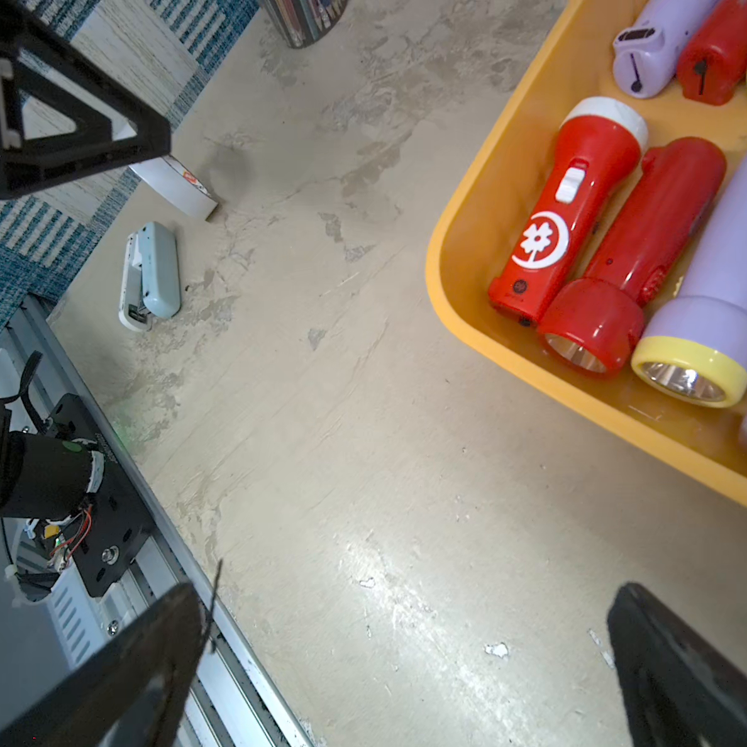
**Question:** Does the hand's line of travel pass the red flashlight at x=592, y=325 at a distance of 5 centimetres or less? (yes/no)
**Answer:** no

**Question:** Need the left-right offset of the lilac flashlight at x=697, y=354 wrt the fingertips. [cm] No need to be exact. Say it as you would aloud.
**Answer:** right thirteen centimetres

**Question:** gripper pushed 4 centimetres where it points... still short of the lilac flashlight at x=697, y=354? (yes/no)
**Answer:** yes

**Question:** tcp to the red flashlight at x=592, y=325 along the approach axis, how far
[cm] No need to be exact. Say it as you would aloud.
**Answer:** fourteen centimetres

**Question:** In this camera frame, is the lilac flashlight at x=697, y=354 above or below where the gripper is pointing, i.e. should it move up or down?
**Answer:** up

